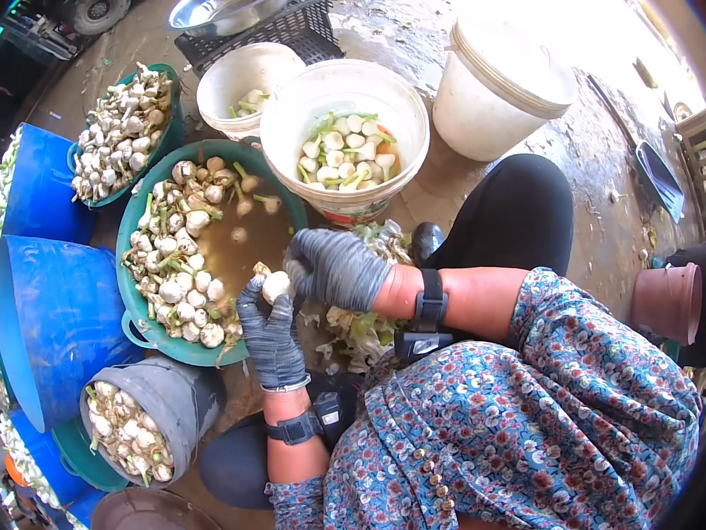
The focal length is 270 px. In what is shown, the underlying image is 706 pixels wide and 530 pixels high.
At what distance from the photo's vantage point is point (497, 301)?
27.6 centimetres

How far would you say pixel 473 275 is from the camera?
294 mm

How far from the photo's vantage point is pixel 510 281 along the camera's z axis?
280 mm

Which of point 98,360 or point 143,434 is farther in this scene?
point 98,360

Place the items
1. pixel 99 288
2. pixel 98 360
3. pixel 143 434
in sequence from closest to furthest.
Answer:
1. pixel 143 434
2. pixel 98 360
3. pixel 99 288

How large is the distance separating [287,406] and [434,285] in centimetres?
22.7

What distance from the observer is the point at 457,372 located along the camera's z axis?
226 millimetres

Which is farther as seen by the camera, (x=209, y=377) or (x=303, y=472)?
(x=209, y=377)

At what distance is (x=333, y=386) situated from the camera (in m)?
0.60

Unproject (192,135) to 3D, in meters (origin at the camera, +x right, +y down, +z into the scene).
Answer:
(-0.533, -0.448, 0.727)

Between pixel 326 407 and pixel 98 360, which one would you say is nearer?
pixel 326 407

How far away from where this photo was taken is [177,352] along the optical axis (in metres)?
0.53

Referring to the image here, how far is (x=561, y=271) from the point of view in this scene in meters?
0.31

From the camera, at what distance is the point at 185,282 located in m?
0.54

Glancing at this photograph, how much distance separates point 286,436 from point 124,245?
0.67 meters

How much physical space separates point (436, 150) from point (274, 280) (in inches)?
26.45

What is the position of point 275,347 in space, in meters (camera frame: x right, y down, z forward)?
(-0.089, 0.095, 0.294)

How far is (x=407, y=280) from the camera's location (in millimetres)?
295

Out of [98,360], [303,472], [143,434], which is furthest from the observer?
[98,360]

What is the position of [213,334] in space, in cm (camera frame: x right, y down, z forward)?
(-32.4, 16.4, 56.0)

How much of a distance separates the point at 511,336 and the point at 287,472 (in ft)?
1.08

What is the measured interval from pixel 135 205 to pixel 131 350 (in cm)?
46.9

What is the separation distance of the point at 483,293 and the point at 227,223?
1.837 feet
